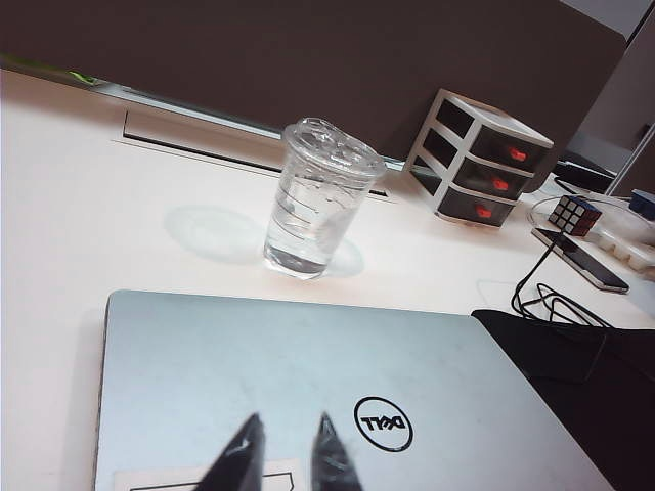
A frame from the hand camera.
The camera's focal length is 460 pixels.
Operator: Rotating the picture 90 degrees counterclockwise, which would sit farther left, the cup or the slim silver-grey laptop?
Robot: the cup
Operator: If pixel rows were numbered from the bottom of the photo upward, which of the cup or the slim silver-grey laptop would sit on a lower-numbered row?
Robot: the slim silver-grey laptop
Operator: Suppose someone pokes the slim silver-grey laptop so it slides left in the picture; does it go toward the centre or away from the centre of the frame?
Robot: toward the centre
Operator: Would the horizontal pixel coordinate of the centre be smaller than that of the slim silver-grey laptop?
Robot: yes
